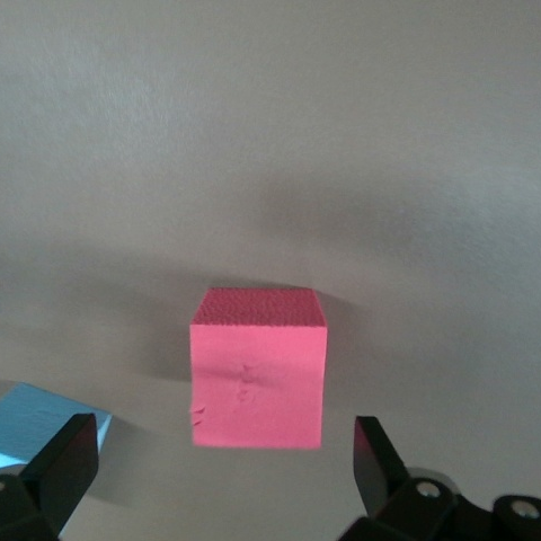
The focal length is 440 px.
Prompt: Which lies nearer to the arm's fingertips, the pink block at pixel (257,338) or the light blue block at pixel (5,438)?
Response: the pink block

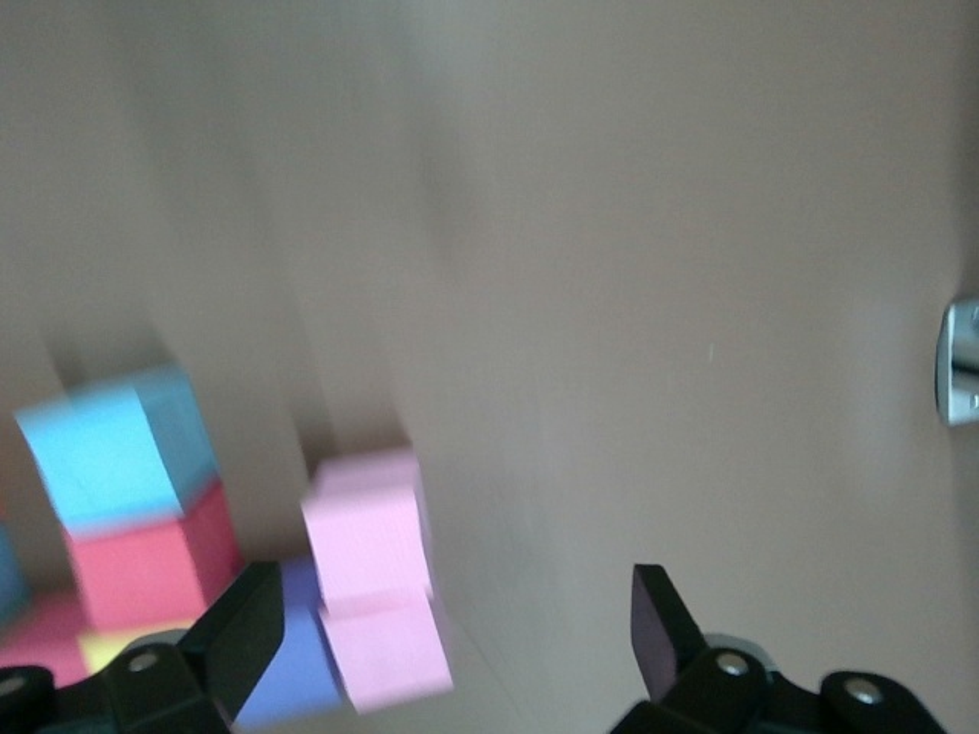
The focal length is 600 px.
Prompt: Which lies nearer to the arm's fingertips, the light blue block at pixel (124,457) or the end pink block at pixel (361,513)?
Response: the end pink block

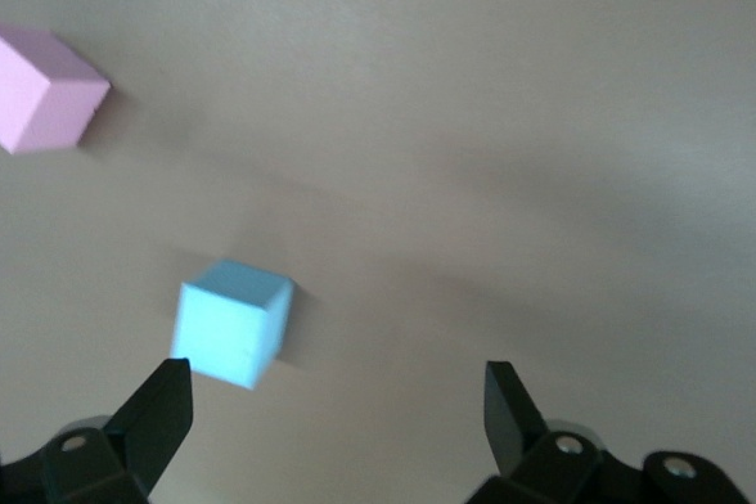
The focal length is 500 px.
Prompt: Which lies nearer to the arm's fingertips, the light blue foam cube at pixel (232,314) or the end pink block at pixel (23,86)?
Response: the light blue foam cube

